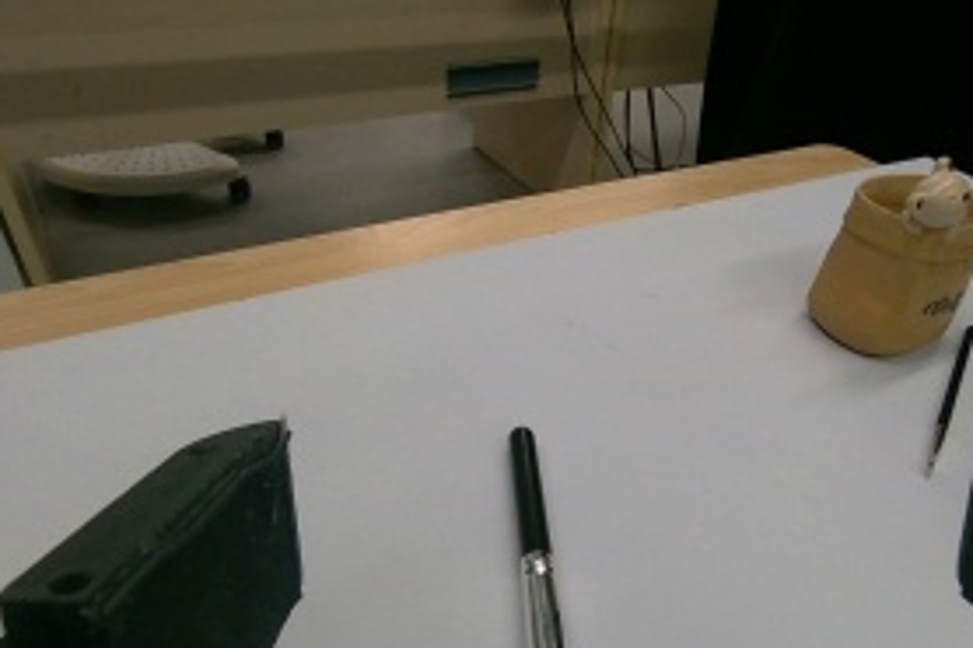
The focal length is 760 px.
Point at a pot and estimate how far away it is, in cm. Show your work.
Location: (904, 267)
Opposite edges: (858, 353), (947, 162)
Span in pixels = √((947 - 858)² + (353 - 162)²) = 211 px
True span ≈ 10.4 cm
Distance = focal length · true span / span in pixels = 760 · 10.4 / 211 = 37.5 cm
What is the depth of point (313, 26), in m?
1.33
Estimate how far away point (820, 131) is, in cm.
141.6
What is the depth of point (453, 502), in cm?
31.1
